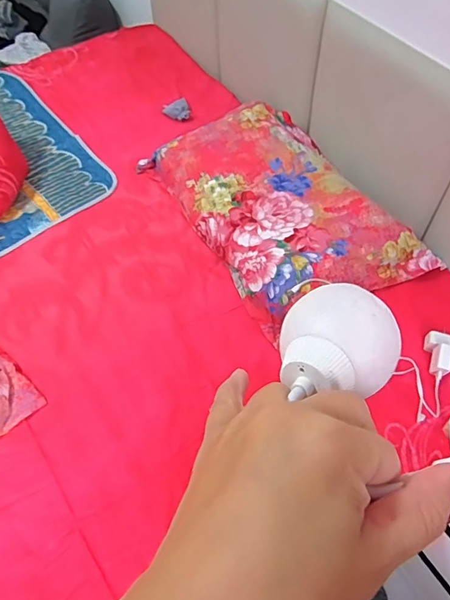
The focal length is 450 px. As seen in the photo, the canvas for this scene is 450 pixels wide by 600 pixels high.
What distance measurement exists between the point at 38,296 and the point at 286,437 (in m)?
1.023

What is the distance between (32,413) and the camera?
0.904m

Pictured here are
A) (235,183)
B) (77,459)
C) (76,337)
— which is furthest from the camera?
(235,183)

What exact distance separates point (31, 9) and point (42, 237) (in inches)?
61.08

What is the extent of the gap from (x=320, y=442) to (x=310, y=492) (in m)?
0.016

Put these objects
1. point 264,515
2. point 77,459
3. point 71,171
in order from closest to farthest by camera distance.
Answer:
point 264,515 < point 77,459 < point 71,171

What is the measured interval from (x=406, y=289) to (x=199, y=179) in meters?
0.572

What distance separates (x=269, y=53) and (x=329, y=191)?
0.472 meters

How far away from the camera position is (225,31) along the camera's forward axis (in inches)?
55.50

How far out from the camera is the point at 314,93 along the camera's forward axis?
1207mm

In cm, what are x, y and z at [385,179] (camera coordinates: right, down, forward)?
(41.2, -30.4, 113.1)

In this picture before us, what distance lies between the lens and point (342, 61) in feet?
3.553

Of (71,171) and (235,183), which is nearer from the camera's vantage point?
(235,183)

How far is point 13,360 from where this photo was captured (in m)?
0.973

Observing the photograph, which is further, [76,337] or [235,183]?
[235,183]

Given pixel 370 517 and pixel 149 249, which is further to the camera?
pixel 149 249

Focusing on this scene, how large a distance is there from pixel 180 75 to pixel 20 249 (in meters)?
0.800

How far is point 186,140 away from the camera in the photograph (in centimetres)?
122.4

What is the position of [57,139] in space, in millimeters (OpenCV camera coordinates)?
(-481, -461, 1373)

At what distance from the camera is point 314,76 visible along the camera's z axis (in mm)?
1178

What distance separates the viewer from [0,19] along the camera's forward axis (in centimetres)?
204.2

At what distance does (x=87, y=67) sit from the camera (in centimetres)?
155.3

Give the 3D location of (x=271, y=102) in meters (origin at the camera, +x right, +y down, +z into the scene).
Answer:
(0.144, -0.584, 1.365)
